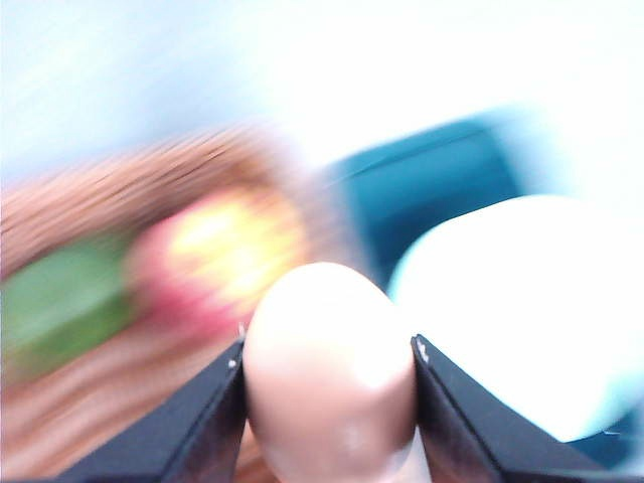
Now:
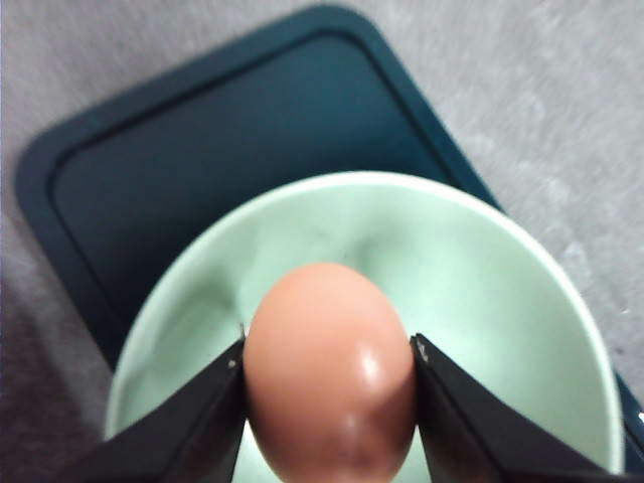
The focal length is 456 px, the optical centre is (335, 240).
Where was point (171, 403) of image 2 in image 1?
on the gripper
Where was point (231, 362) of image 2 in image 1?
on the gripper
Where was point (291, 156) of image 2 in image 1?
[440, 202]
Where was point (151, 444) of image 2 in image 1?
on the gripper
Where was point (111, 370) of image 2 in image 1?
hidden
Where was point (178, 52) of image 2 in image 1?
[385, 137]
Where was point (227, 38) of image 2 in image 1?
[411, 133]
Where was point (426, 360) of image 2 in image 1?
on the gripper
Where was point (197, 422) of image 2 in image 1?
on the gripper
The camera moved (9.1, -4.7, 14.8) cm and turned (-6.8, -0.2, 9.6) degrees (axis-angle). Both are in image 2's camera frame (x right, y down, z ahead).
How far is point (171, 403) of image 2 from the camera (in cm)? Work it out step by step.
In image 1: it moves with the camera, so can't triangulate
Estimated depth ≈ 9.0 cm
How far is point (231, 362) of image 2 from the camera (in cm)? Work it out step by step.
In image 1: it moves with the camera, so can't triangulate
Estimated depth ≈ 10.8 cm
